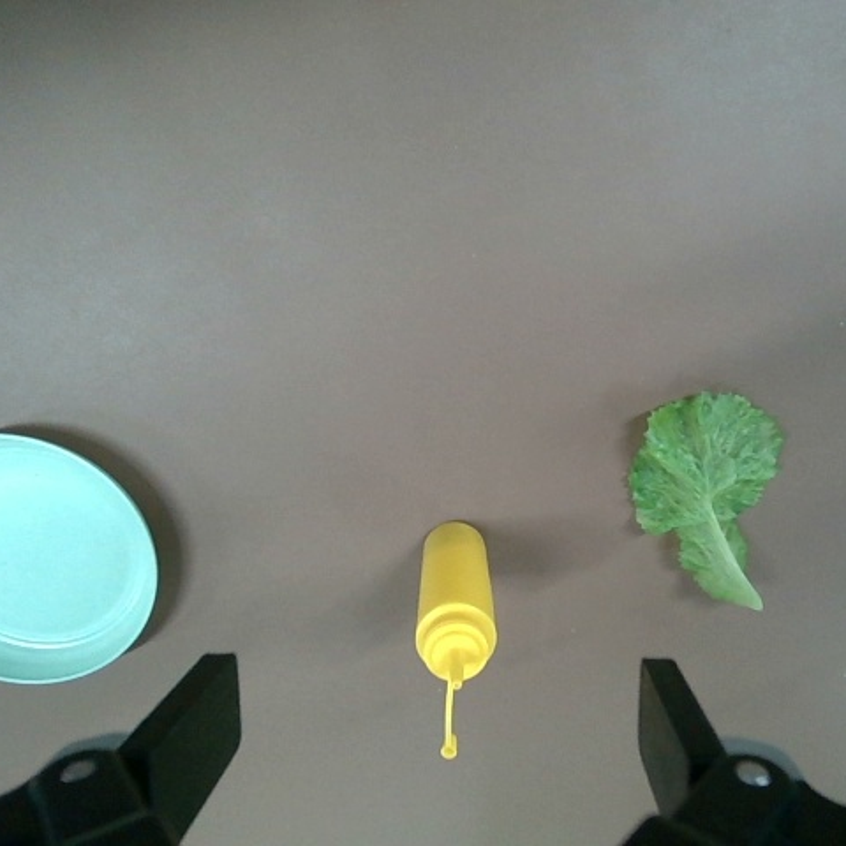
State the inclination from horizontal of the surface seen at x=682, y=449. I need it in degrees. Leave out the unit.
18

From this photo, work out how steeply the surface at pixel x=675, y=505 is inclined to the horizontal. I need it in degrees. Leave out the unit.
26

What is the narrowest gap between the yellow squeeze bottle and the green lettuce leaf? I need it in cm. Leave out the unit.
12

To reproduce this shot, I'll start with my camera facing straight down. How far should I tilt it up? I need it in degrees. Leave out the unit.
14

